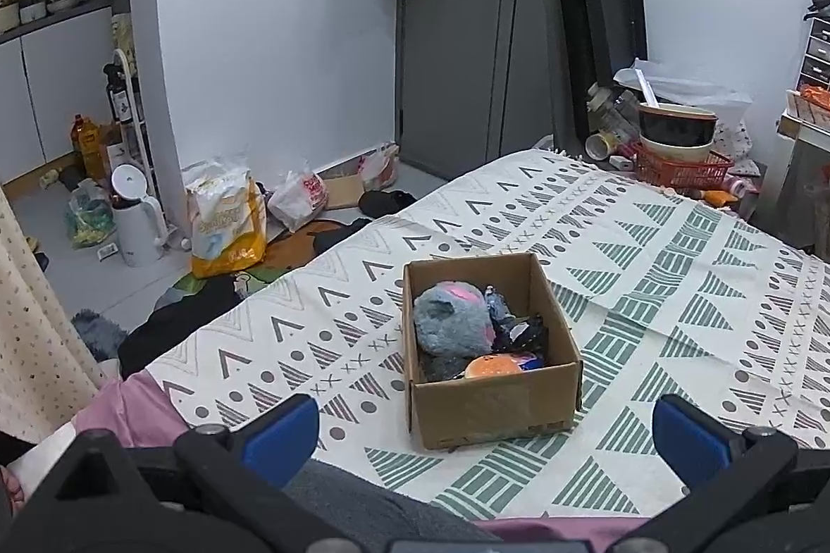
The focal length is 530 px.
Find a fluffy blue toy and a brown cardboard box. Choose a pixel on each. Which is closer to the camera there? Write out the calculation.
Fluffy blue toy: pixel (451, 314), depth ≈ 56.2 cm
Brown cardboard box: pixel (456, 413), depth ≈ 45.9 cm
Comparison: 45.9 < 56.2
Closer: brown cardboard box
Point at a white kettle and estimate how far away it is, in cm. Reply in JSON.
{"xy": [142, 232], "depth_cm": 132.2}
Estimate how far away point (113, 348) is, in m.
1.090
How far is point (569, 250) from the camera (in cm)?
78.5
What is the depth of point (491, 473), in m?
0.462
